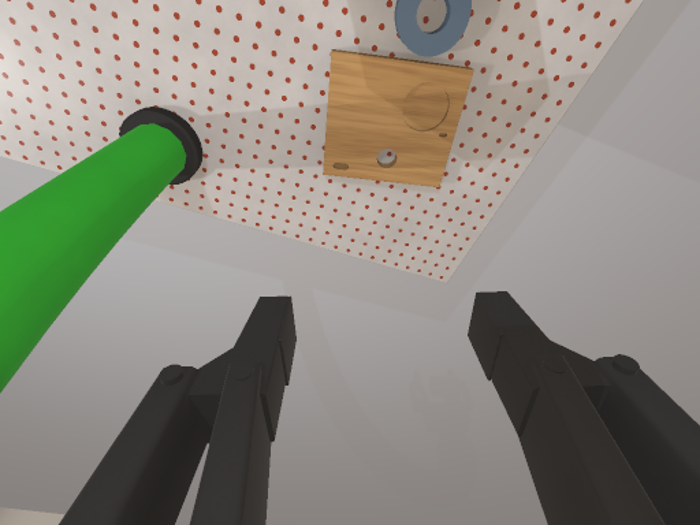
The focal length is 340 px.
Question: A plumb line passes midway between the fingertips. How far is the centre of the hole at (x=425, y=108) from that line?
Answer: 74mm

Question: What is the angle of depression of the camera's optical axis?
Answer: 52 deg

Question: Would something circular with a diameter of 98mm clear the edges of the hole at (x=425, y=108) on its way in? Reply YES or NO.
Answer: NO

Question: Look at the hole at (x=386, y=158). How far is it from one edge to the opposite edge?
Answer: 24mm

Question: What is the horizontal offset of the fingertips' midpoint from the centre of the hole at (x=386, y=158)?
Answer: 87mm

